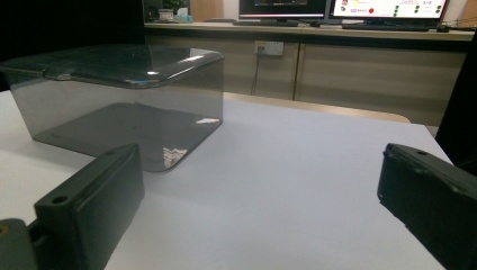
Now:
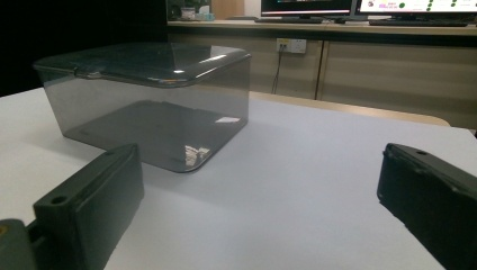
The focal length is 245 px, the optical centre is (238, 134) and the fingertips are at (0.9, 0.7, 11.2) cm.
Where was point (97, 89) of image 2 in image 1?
[67, 91]
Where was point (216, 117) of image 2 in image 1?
[191, 118]
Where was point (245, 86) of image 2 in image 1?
[219, 87]
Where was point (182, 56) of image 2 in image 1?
[156, 58]
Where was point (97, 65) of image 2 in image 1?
[67, 66]
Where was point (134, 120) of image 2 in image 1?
[107, 122]
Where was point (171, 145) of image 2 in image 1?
[146, 146]
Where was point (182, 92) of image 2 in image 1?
[154, 93]
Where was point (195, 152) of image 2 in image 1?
[168, 152]
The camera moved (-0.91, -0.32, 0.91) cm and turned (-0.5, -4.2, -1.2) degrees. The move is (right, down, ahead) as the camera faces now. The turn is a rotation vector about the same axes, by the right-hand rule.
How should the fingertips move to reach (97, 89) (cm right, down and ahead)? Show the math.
Same point in image 1: (67, 91)
Lens distortion: small
Corrected for the turn = (67, 91) rotated by (0.5, 4.2, 1.2) degrees = (93, 88)
Disparity in x = 93 - 97 = -4 px, too small to triangulate
Depth: about 25.7 cm
Right of the camera = (x - centre x) * depth / focal length = (97 - 238) * 25.7 / 245 = -14.8 cm
Down from the camera = (y - centre y) * depth / focal length = (89 - 134) * 25.7 / 245 = -4.7 cm
Offset = (right, down, depth) - fingertips = (-14.8, -4.7, 25.7) - (0.9, 0.7, 11.2) = (-15.7, -5.4, 14.5) cm
Between the fingers? no
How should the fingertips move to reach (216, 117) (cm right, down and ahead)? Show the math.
Same point in image 1: (191, 118)
Lens distortion: small
Corrected for the turn = (191, 118) rotated by (0.5, 4.2, 1.2) degrees = (210, 115)
Disparity in x = 210 - 216 = -6 px, too small to triangulate
Depth: about 27.7 cm
Right of the camera = (x - centre x) * depth / focal length = (216 - 238) * 27.7 / 245 = -2.5 cm
Down from the camera = (y - centre y) * depth / focal length = (117 - 134) * 27.7 / 245 = -1.9 cm
Offset = (right, down, depth) - fingertips = (-2.5, -1.9, 27.7) - (0.9, 0.7, 11.2) = (-3.4, -2.6, 16.5) cm
Between the fingers? no
